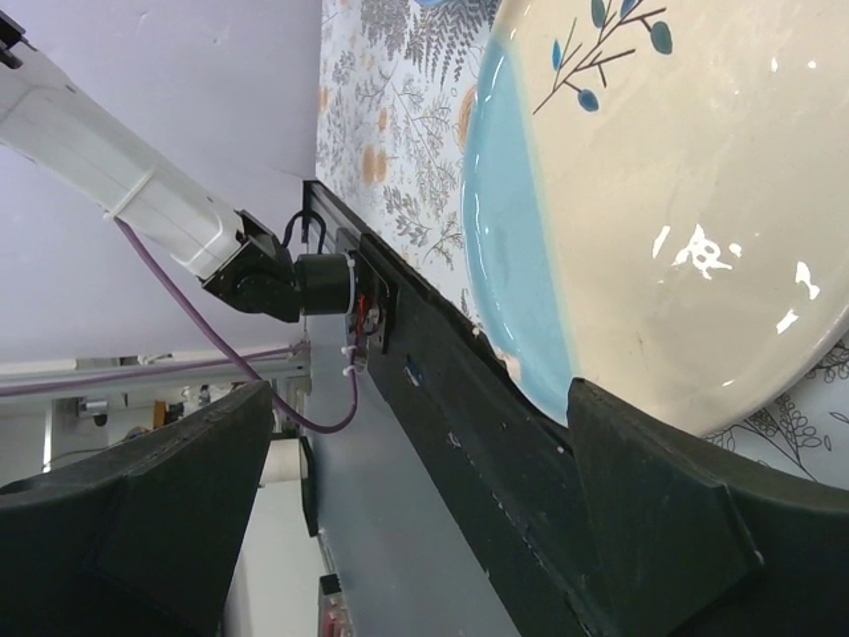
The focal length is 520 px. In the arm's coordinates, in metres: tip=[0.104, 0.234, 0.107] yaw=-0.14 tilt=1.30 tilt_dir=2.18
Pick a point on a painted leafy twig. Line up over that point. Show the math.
Painted leafy twig: pixel (608, 20)
Spot straight below the gripper: (659, 370)
Offset right in the image ≈ -0.024 m
Offset up in the image ≈ 0.128 m
Image right, in the arm's axes = (cos(yaw), sin(yaw)) = (cos(-0.14), sin(-0.14)) = (0.990, -0.140)
Image up, in the arm's axes = (-sin(yaw), cos(yaw)) = (0.140, 0.990)
Move = offset right × image right + offset up × image up = -0.024 × (0.990, -0.140) + 0.128 × (0.140, 0.990) = (-0.006, 0.130) m
New position = tip + move = (0.104, 0.234) + (-0.006, 0.130) = (0.098, 0.364) m
Distance to move = √((-0.006)² + 0.130²) = 0.130 m
Lined up to begin with (within 0.02 m)? 0.130 ≥ 0.02, so no
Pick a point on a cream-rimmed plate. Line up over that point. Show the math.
Cream-rimmed plate: pixel (655, 191)
Spot straight below the gripper: (659, 370)
Offset right in the image ≈ -0.001 m
Offset up in the image ≈ 0.062 m
Image right, in the arm's axes = (cos(yaw), sin(yaw)) = (cos(-0.14), sin(-0.14)) = (0.990, -0.140)
Image up, in the arm's axes = (-sin(yaw), cos(yaw)) = (0.140, 0.990)
Move = offset right × image right + offset up × image up = -0.001 × (0.990, -0.140) + 0.062 × (0.140, 0.990) = (0.008, 0.062) m
New position = tip + move = (0.104, 0.234) + (0.008, 0.062) = (0.112, 0.296) m
Distance to move = √(0.008² + 0.062²) = 0.063 m
Lined up to begin with (within 0.02 m)? 0.063 ≥ 0.02, so no
